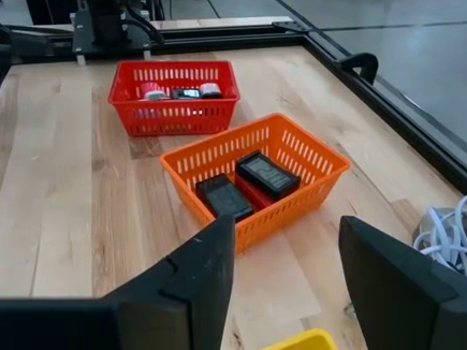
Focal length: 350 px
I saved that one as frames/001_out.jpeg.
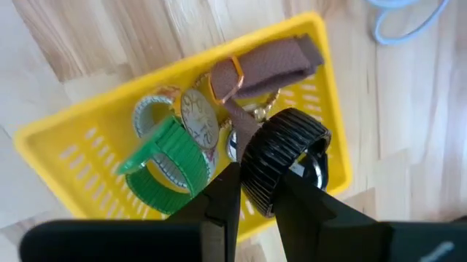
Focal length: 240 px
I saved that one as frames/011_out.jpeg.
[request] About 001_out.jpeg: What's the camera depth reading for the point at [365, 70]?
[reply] 60.9 centimeters
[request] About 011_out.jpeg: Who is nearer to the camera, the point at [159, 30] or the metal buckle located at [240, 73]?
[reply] The metal buckle located at [240, 73]
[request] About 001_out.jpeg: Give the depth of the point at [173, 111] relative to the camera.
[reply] 42.4 centimeters
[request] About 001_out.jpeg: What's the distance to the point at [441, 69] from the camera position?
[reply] 270.2 centimeters
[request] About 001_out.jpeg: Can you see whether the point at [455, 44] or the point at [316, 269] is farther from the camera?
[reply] The point at [455, 44]
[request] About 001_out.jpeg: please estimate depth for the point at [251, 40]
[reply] 68.0 centimeters
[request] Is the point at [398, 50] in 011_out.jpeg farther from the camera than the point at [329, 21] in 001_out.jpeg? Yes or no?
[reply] No
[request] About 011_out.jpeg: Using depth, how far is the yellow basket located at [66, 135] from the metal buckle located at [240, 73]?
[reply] 9.8 centimeters
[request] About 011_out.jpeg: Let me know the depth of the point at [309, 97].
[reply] 15.1 centimeters
